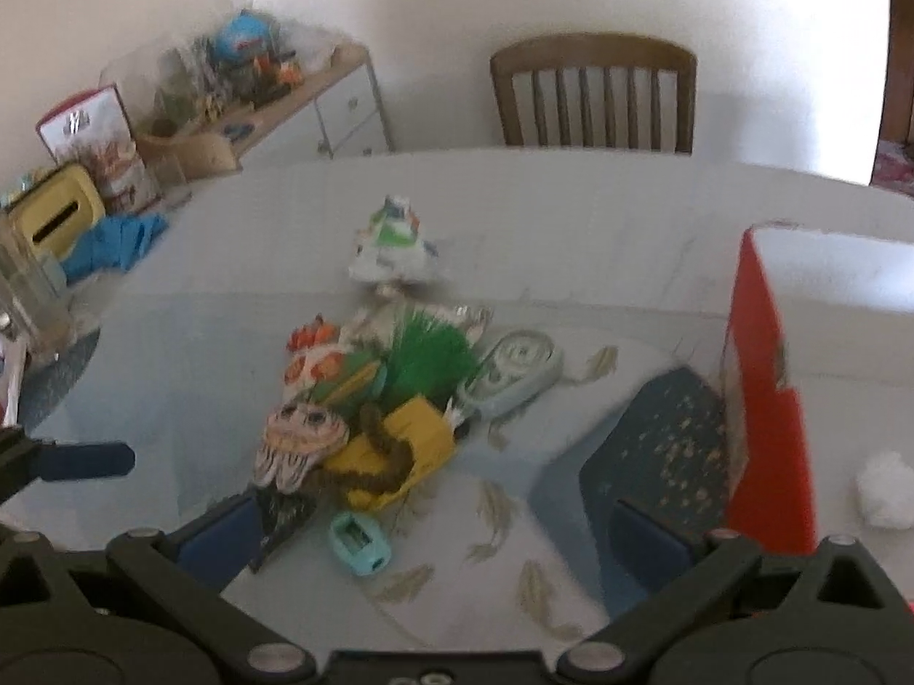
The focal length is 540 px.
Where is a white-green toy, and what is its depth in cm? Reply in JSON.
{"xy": [395, 240], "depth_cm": 40.0}
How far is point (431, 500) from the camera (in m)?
0.309
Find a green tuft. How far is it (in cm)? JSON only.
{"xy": [432, 353], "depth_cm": 34.6}
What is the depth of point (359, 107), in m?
1.172
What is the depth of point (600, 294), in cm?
40.9
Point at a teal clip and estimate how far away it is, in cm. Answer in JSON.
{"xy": [359, 543], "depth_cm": 28.2}
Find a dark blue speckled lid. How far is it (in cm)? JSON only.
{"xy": [661, 455], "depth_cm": 29.8}
